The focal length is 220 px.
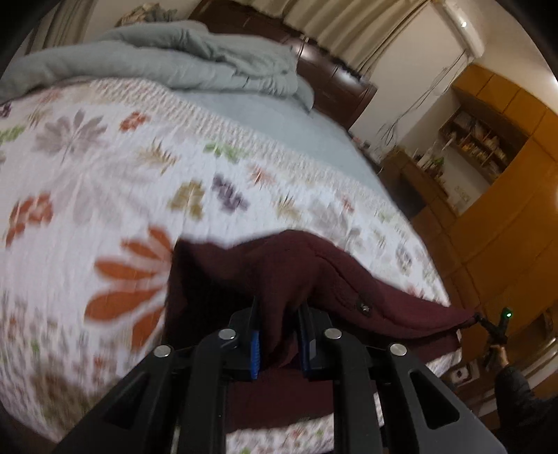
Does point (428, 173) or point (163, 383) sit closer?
point (163, 383)

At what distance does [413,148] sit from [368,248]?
2593 mm

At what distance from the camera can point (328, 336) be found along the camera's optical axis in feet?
0.24

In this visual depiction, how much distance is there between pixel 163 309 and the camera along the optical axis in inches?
6.99

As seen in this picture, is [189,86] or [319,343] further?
[189,86]

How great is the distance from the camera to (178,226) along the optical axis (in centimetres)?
25.4

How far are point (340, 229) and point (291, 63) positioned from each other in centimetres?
129.3

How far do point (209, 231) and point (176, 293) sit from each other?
11.1cm

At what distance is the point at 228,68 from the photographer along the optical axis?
701mm

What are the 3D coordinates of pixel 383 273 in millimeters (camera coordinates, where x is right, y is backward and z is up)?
(271, -498, -93)

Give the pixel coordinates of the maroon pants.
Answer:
(279, 272)

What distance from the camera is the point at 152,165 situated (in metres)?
0.29

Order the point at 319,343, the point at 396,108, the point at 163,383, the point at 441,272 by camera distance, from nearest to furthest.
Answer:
the point at 163,383 → the point at 319,343 → the point at 441,272 → the point at 396,108

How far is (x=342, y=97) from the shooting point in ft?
5.54

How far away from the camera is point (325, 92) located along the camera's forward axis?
1639mm

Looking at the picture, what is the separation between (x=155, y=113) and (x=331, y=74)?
1.83m

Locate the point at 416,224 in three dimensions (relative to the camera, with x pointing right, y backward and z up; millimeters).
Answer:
(1381, -1821, 127)

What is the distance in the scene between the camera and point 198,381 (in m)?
0.05
